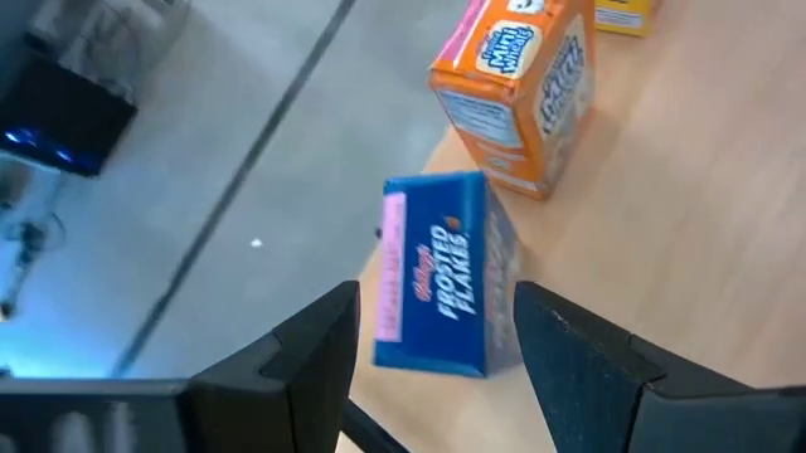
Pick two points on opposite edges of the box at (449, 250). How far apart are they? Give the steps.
Physical size ~ 7.0 cm
Edges: (446, 372), (451, 173)
Size in the image = sqrt((451 - 446)**2 + (372 - 173)**2) = 199 px
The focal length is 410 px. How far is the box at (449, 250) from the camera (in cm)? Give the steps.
Distance = focal length * physical size / size in the image = 410 * 7.0 / 199 = 14.4 cm
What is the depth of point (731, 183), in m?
0.22
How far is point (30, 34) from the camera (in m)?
2.27
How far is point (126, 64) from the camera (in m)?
2.38
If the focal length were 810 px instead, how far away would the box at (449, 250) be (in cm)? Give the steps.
Distance = focal length * physical size / size in the image = 810 * 7.0 / 199 = 28.5 cm
